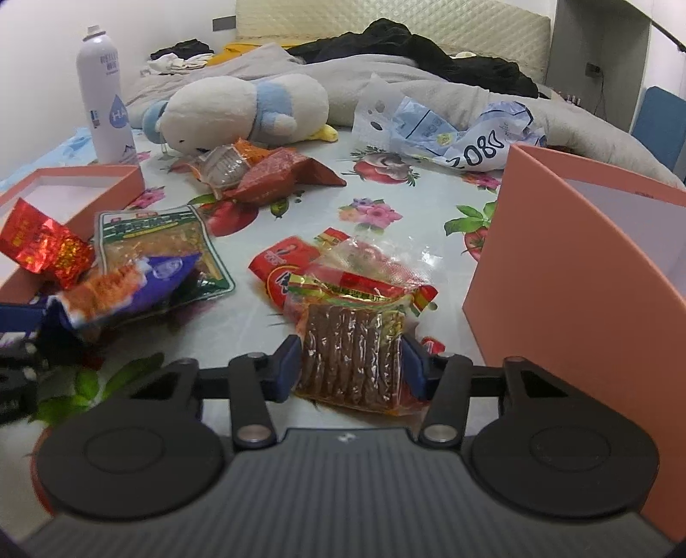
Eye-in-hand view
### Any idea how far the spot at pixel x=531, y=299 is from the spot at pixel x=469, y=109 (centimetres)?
about 46.2 centimetres

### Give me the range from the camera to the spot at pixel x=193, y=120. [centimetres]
about 31.3 centimetres

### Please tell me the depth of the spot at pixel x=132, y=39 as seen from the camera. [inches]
about 42.5 inches

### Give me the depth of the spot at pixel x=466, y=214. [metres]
about 0.305 metres

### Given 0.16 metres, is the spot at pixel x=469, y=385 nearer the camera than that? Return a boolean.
true

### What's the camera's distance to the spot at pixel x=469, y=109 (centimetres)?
about 47.4 centimetres

